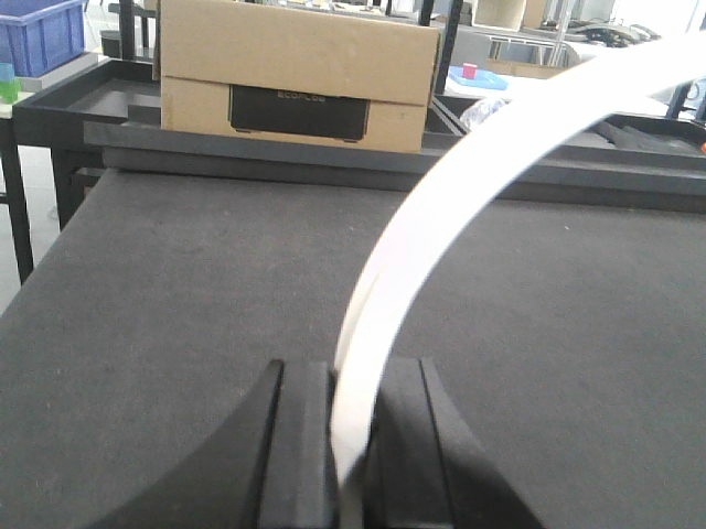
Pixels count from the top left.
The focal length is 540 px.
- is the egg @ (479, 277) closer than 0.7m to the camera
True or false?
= Not visible.
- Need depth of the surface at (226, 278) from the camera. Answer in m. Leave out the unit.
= 0.680
